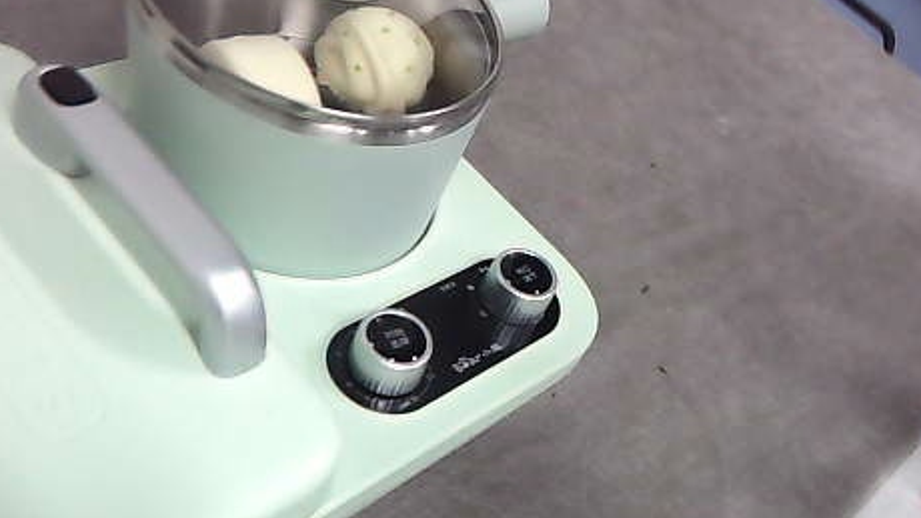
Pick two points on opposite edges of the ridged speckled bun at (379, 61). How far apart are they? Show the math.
Real size ≈ 5.4 cm
Edges: (315, 61), (433, 61)
Apparent size = 433 - 315 = 118 px
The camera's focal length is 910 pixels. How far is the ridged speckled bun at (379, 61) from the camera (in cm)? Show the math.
Distance from the camera = focal length × real size / apparent size = 910 × 5.4 / 118 = 41.6 cm
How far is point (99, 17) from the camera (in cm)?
55.7
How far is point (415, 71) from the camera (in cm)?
41.7
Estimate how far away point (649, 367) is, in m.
0.527
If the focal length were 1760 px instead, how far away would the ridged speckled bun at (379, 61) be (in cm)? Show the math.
Distance from the camera = focal length × real size / apparent size = 1760 × 5.4 / 118 = 80.5 cm
